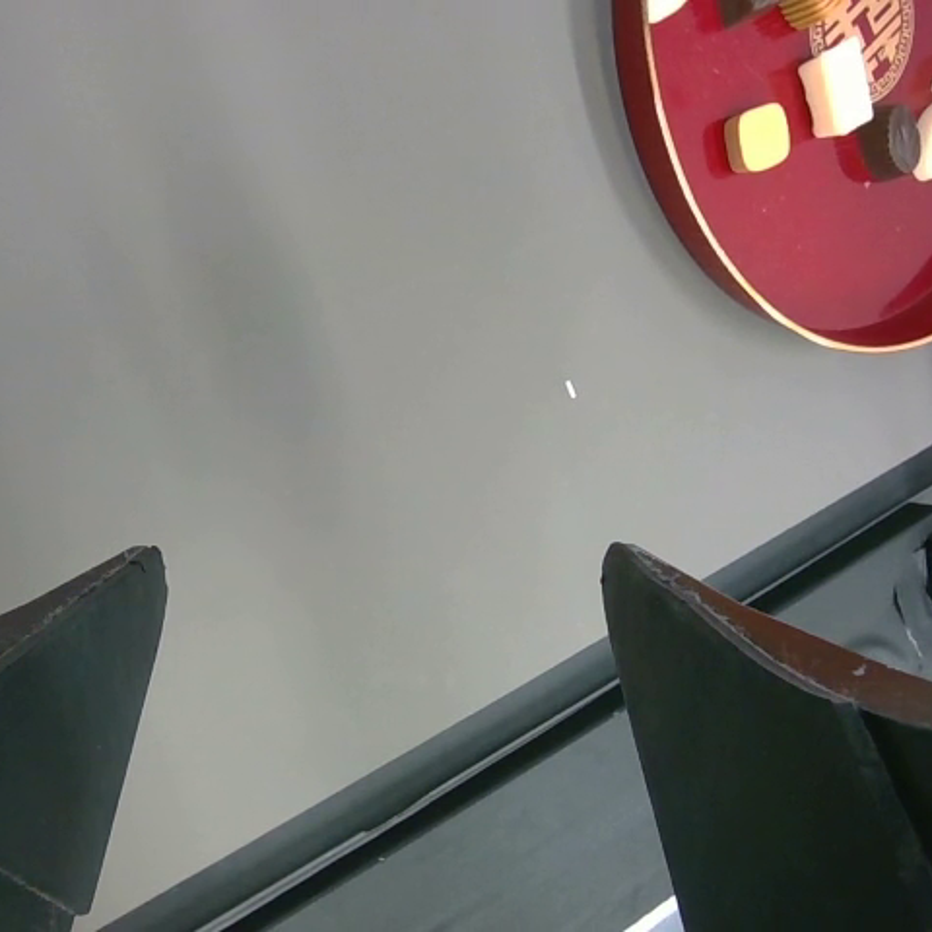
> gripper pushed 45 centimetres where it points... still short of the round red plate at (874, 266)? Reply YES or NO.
NO.
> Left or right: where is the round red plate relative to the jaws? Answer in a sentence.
The side of the gripper that the round red plate is on is the right.
